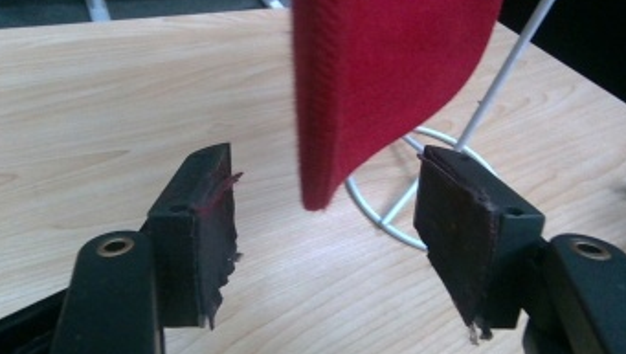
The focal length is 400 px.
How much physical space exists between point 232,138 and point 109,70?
13.6 cm

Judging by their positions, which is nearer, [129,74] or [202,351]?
[202,351]

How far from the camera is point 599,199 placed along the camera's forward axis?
371 mm

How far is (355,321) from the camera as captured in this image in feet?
0.781

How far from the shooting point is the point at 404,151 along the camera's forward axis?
353 mm

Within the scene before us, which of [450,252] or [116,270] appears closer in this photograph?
[116,270]

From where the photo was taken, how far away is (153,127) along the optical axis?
1.010 ft

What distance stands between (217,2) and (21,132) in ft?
5.181

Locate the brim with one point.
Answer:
[379,61]

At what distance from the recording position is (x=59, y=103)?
30.3cm

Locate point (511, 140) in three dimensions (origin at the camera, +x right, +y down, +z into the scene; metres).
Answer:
(0.196, -0.037, 0.404)

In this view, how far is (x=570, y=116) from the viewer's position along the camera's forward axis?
0.464 m

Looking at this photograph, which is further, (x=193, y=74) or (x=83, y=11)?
(x=83, y=11)

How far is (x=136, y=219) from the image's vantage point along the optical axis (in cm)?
25.1

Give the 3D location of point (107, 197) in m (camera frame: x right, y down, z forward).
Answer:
(-0.136, 0.013, 0.256)

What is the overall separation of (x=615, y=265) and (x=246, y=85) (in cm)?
34.0

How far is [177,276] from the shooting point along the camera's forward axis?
0.072 m

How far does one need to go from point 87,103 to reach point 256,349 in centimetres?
23.5
